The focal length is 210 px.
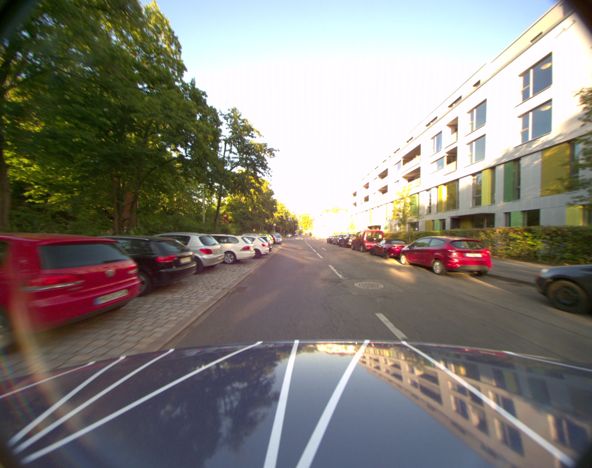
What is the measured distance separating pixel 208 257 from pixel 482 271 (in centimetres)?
956

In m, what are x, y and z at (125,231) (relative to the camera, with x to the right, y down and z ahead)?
(-8.53, -0.22, 10.35)

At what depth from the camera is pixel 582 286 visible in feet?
12.5

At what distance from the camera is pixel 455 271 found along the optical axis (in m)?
7.11

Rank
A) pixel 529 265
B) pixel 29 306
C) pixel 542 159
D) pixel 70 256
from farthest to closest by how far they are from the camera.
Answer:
pixel 542 159, pixel 529 265, pixel 70 256, pixel 29 306

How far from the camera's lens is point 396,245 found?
1242 cm

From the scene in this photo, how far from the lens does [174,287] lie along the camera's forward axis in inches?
209

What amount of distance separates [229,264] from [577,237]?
15069 millimetres

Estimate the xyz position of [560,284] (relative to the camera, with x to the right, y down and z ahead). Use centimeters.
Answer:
(527, 95, 416)

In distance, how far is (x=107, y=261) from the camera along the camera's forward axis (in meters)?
3.56

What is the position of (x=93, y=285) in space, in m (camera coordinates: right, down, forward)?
(-3.03, 0.73, 3.09)

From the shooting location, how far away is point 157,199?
894 inches

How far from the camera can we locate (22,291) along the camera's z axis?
2514mm

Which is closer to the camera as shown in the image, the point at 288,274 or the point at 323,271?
the point at 288,274

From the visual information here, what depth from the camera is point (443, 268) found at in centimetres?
740

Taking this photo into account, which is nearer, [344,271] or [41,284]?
[41,284]

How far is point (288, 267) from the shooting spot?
1024cm

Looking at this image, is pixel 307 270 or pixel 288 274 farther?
pixel 307 270

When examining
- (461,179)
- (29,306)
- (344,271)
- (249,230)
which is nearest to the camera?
(29,306)

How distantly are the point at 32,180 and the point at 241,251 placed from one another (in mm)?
14825

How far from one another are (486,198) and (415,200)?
10.5 m

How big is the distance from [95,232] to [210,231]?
805cm

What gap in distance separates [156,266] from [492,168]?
23.2 meters
